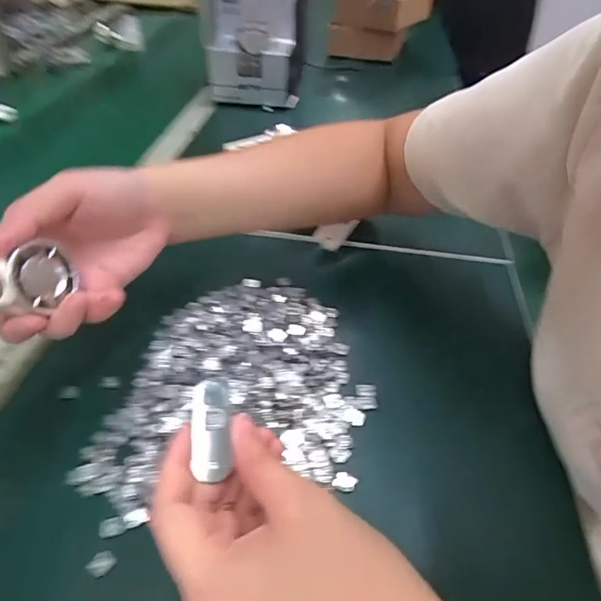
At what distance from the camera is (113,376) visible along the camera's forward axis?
322 millimetres

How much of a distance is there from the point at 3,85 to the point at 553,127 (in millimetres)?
876

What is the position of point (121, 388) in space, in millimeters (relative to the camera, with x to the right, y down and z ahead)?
(-136, 67, 316)

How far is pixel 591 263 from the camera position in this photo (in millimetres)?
241

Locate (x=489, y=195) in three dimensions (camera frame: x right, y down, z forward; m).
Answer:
(0.129, -0.072, 0.296)

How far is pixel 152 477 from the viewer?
270mm

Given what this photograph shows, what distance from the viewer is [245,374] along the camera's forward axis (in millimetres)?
314

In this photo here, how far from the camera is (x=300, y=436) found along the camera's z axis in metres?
0.293

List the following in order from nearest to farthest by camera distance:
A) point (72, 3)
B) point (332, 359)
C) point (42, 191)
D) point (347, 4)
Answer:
point (42, 191)
point (332, 359)
point (347, 4)
point (72, 3)

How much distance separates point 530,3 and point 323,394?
1.817 metres

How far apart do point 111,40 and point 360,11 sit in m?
0.514

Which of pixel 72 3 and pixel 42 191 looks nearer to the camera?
pixel 42 191

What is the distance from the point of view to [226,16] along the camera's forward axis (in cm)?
61.8

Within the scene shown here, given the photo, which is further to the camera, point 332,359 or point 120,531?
point 332,359

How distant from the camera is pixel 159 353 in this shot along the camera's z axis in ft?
1.090

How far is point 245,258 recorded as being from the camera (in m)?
0.428

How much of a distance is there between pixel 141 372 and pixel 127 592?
5.52 inches

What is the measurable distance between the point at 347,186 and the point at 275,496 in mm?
253

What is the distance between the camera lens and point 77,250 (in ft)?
0.799

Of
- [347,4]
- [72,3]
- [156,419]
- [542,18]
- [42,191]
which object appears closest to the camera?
[42,191]

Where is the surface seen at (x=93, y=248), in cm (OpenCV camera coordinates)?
(-12.5, -3.1, 25.0)

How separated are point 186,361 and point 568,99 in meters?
0.293
